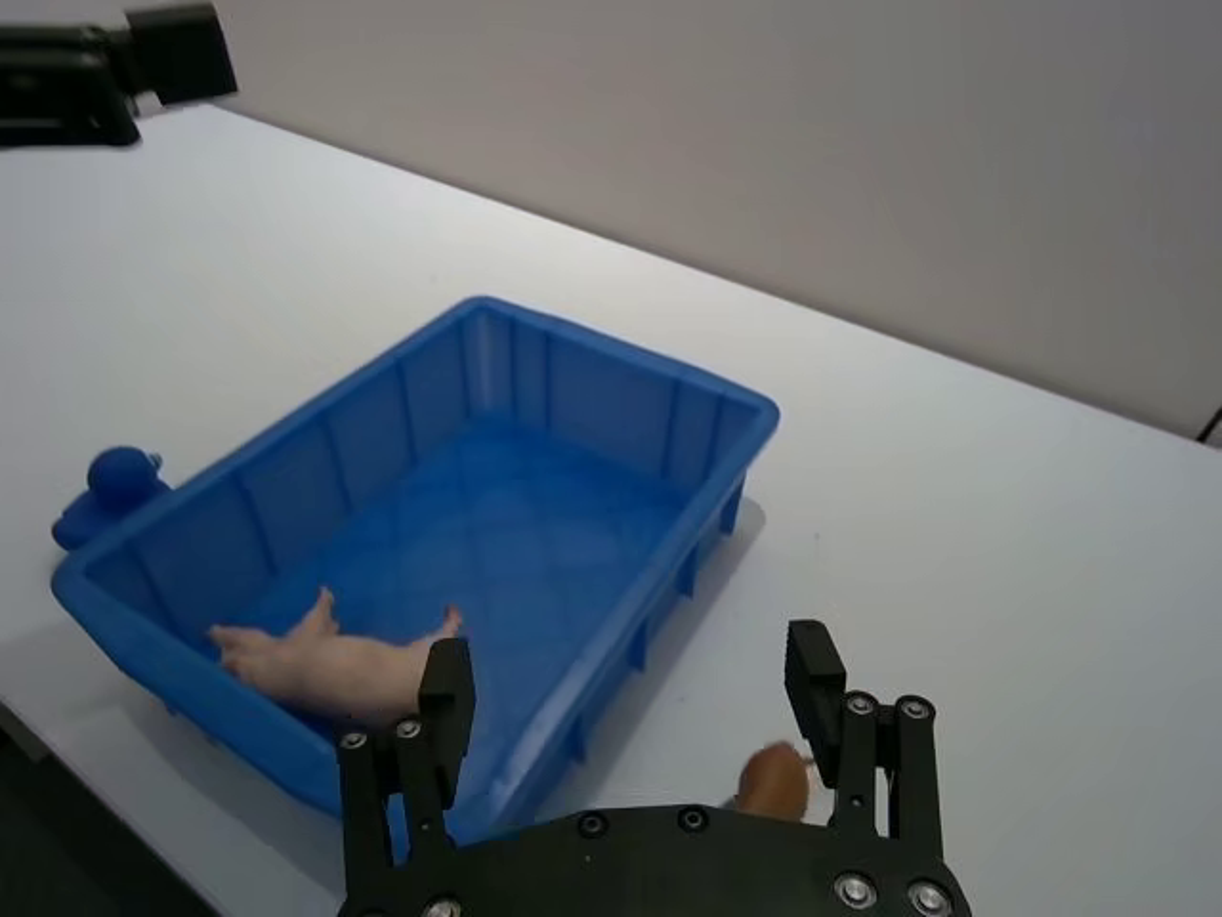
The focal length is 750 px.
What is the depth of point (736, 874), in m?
0.104
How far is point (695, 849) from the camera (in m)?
0.108
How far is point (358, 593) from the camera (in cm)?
34.0
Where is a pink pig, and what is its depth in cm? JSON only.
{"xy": [319, 669], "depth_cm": 27.5}
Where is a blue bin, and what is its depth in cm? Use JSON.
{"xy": [524, 469], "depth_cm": 40.7}
